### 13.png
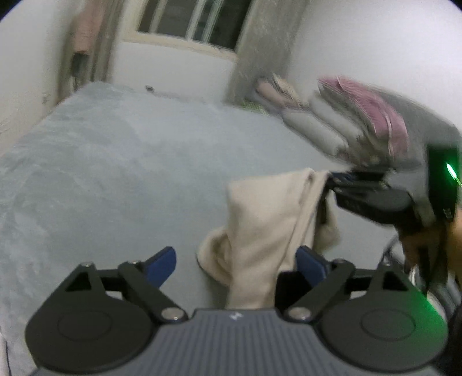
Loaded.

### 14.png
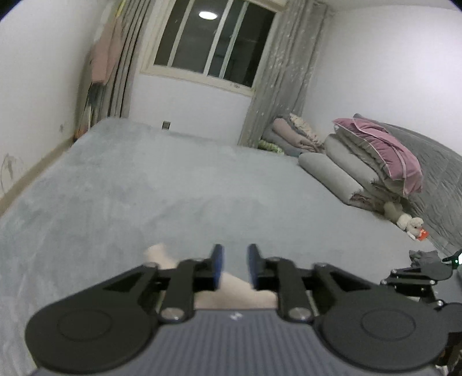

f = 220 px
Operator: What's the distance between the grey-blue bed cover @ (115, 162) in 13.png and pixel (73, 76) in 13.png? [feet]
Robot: 6.9 ft.
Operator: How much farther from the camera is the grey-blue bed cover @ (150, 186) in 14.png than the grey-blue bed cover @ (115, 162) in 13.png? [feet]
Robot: 0.6 ft.
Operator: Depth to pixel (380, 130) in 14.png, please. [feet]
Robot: 3.6 ft.
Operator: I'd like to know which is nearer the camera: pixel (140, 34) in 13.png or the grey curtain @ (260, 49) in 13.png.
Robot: Pixel (140, 34) in 13.png.
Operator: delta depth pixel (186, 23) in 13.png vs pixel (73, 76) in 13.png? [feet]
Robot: 1.4 ft.
